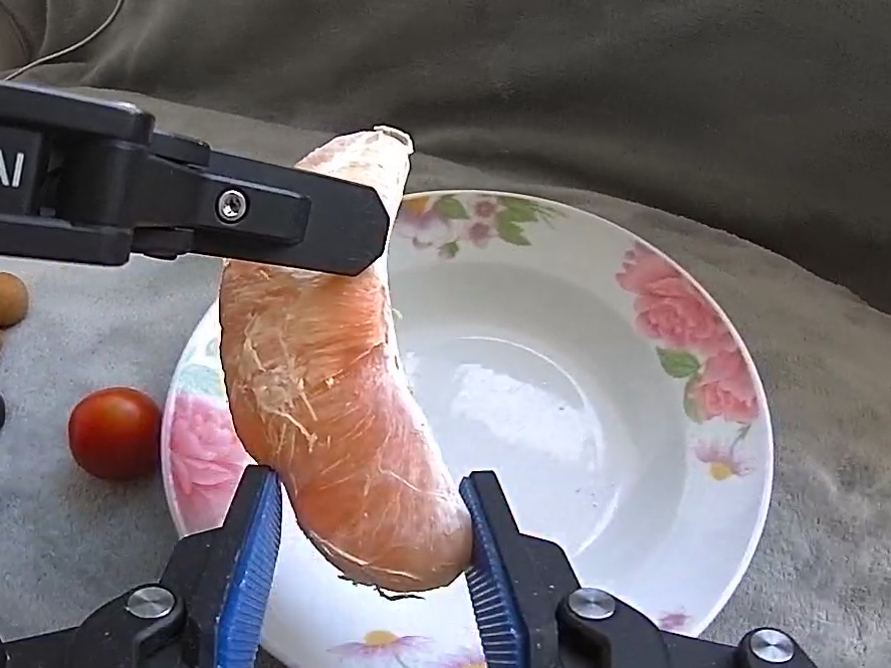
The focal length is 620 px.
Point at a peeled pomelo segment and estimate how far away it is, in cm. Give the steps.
Pixel: (321, 404)
Endpoints: (248, 452), (413, 398)
Size in the image = √((413 - 248)² + (452 - 398)²) = 174 px
Real size ≈ 3.3 cm
Distance = focal length · real size / size in the image = 620 · 3.3 / 174 = 11.8 cm
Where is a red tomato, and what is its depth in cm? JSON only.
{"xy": [116, 426], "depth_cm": 18.1}
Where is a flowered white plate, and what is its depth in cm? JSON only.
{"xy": [568, 363], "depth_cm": 20.1}
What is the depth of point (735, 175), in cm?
23.7
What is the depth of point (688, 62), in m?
0.22
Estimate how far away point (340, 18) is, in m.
0.30
